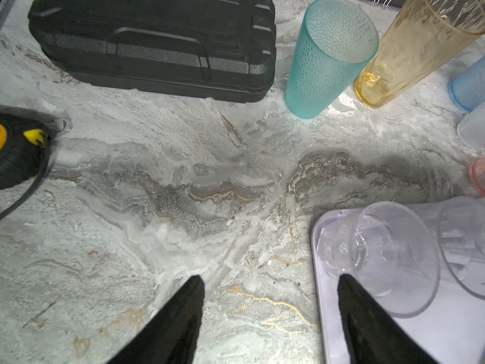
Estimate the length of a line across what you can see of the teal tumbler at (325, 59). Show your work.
Actual span ~ 7.1 cm
Opposite edges: (294, 51), (362, 70)
Span in pixels = sqrt((362 - 294)**2 + (70 - 51)**2) = 71 px
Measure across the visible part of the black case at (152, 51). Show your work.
Actual span ~ 23.7 cm
Opposite edges: (43, 51), (275, 51)
Span in pixels = 275 - 43 = 232 px
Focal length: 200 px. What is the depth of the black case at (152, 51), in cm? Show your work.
Depth = focal length * actual span / span in pixels = 200 * 23.7 / 232 = 20.4 cm
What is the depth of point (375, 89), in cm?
29.3
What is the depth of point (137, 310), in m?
0.199
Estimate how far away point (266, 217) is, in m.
0.248
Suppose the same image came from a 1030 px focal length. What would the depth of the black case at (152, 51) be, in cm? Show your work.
Depth = focal length * actual span / span in pixels = 1030 * 23.7 / 232 = 105.2 cm
